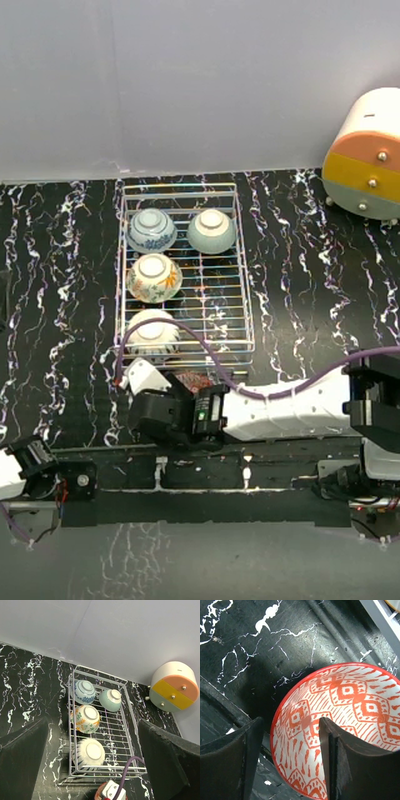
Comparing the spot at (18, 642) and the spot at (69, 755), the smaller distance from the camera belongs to the spot at (69, 755).
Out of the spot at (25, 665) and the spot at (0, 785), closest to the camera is the spot at (0, 785).
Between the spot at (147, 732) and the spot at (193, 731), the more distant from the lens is the spot at (193, 731).
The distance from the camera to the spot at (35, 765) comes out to 4.6 inches.
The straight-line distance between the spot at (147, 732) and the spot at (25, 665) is 27.5 inches.
